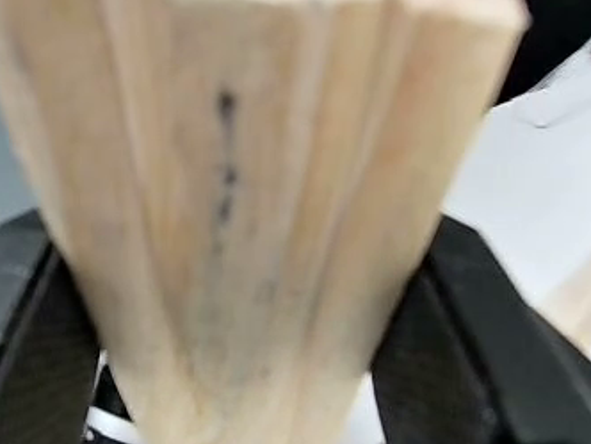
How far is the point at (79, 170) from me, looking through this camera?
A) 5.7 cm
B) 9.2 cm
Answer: A)
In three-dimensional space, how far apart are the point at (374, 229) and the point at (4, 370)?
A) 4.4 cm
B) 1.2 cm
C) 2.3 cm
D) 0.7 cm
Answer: A)
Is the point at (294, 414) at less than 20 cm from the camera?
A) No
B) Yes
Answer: B)
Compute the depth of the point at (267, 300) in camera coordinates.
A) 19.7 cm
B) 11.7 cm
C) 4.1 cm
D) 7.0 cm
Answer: D)
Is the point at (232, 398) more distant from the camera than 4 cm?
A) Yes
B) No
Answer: A)
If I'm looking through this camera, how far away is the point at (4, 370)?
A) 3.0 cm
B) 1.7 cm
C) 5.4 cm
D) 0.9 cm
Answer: C)
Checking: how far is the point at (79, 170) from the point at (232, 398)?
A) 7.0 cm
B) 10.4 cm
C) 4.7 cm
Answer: C)
